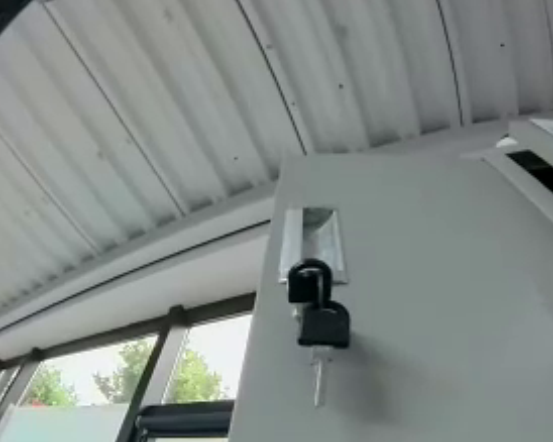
range to the point at column 85, row 164: 1.58 m
the point at column 75, row 245 to the point at column 49, row 126 straight line: 0.81 m
relative depth the point at column 47, row 273 wrt the point at column 49, row 126: 0.54 m
3D dist the point at column 279, row 160 to the point at column 47, row 273: 1.95 m
sensor-to-point at column 279, row 160 distance: 1.56 m
the point at column 471, row 112 range from camera: 1.34 m
range to the point at column 75, row 245: 1.87 m
